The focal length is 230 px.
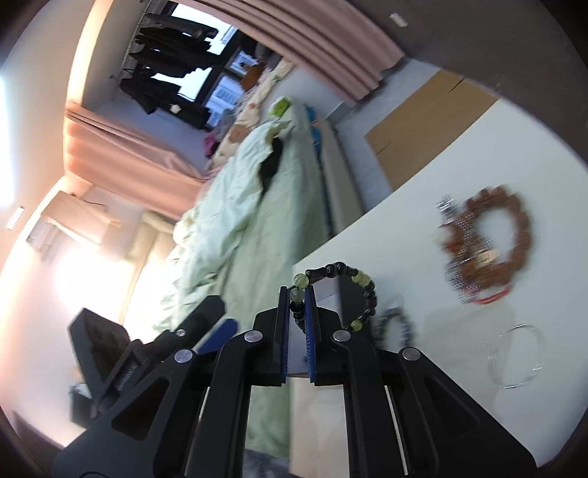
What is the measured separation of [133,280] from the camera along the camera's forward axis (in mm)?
1849

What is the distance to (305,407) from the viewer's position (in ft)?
0.792

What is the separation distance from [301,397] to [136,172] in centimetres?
240.2

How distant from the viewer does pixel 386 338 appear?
0.208m

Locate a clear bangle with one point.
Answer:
[515, 357]

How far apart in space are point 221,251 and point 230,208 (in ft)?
0.530

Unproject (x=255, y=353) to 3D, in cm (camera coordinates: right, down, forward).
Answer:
(-1.4, 4.3, 7.5)

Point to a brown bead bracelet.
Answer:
[485, 243]

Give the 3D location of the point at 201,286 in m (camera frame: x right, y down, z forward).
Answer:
(-0.405, 0.221, 0.910)

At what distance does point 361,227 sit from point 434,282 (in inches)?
5.71

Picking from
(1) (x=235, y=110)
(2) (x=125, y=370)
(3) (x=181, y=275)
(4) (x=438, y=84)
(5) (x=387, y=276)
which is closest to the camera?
(2) (x=125, y=370)

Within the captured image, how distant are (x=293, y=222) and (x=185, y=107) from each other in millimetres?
2077

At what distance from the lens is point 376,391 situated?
0.051m

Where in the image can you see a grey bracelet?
[395,324]

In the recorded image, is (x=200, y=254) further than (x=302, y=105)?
No

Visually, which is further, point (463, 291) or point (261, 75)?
point (261, 75)

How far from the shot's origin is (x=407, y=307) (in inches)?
8.07

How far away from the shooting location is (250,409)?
0.329 meters

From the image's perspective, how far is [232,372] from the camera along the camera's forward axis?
0.060 meters

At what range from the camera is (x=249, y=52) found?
142.9 cm
